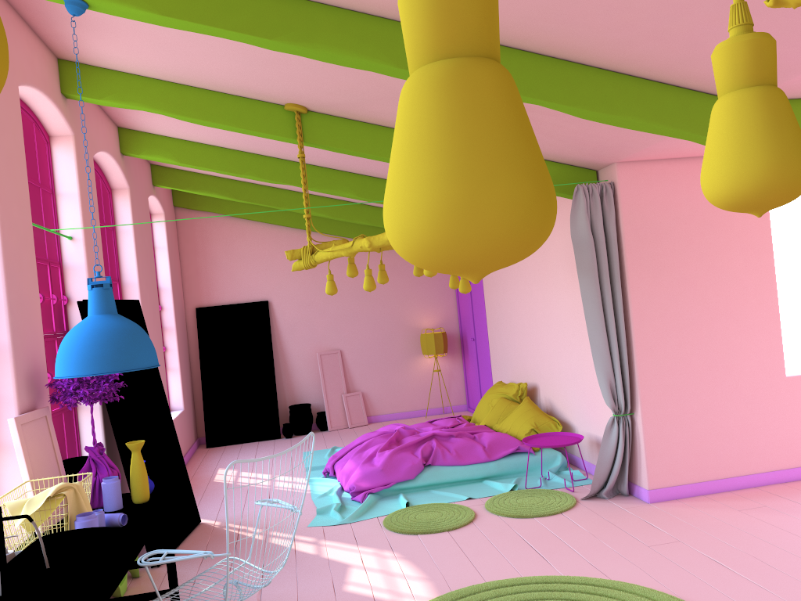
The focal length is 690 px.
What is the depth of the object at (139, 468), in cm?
440.1
